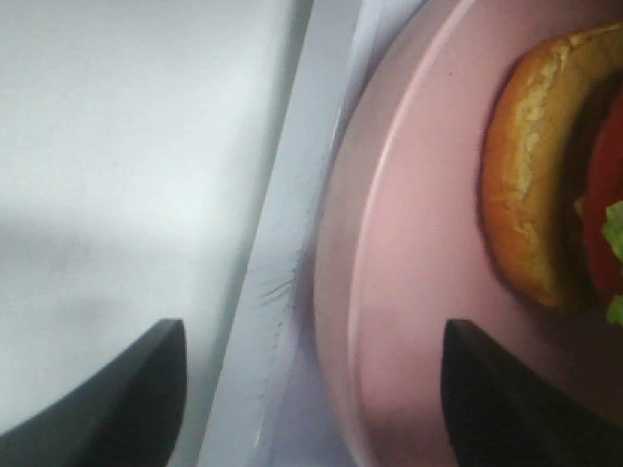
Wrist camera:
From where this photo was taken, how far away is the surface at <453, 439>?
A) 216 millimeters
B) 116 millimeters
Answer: B
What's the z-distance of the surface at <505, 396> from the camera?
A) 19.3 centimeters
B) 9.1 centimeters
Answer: B
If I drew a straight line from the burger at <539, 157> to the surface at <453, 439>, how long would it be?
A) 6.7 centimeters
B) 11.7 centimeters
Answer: B
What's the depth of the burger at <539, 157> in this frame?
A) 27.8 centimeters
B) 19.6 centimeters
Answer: B
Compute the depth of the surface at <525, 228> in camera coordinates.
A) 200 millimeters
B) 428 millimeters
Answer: A
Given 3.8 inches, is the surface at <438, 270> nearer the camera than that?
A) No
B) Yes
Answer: A
